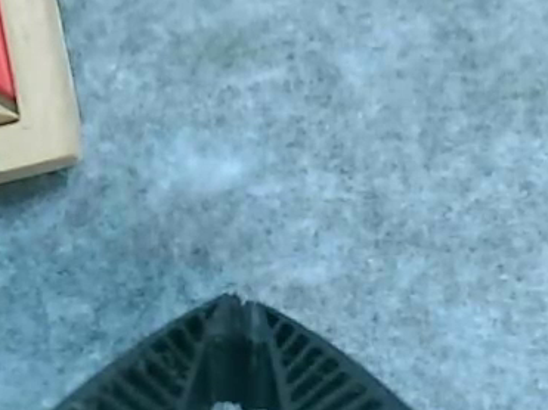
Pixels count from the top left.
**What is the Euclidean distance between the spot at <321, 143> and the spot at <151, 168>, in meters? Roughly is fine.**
about 0.04 m

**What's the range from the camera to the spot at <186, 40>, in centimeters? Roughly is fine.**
about 14 cm

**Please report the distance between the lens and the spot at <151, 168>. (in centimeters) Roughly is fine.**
about 14 cm

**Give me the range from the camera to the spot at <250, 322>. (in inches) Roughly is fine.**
about 5 in

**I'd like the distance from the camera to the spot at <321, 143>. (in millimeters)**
about 139 mm

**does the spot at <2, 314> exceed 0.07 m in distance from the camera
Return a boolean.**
true

